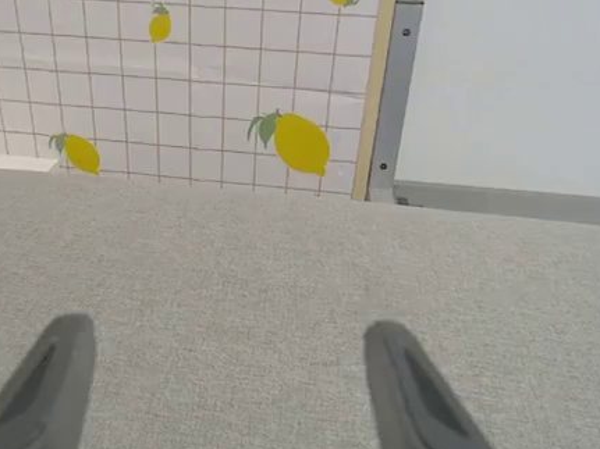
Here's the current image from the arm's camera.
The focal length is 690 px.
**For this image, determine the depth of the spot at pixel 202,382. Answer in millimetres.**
309 mm

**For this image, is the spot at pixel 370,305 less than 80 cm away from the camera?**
yes

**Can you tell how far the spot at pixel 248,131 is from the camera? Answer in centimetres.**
99.1 cm

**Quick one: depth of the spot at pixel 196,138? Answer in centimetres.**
100.2 cm

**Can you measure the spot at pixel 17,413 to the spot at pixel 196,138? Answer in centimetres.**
93.7 cm

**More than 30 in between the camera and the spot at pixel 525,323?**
no

